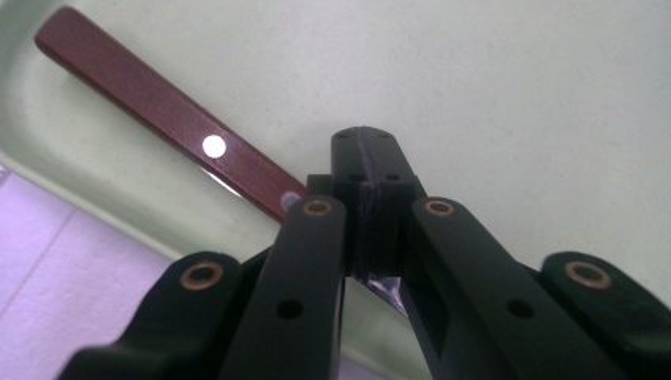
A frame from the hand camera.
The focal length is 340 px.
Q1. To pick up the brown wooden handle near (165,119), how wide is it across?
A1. 1.5 cm

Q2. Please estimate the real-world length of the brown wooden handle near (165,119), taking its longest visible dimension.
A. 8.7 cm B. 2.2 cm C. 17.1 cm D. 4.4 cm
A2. A

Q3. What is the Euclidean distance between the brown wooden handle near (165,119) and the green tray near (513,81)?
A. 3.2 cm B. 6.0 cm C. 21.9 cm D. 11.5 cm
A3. D

